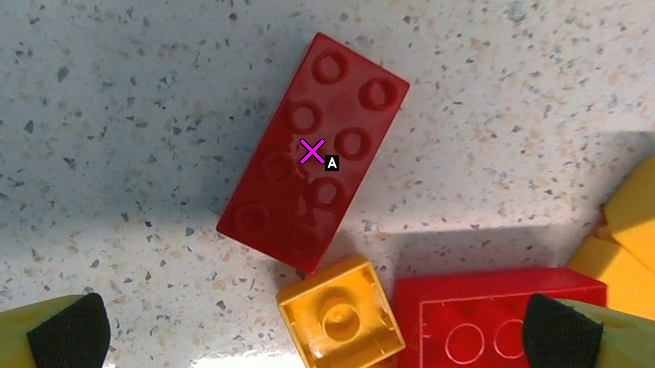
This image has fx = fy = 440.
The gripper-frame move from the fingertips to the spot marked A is 0.1 inches left, 0.7 inches up and 1.8 inches forward.
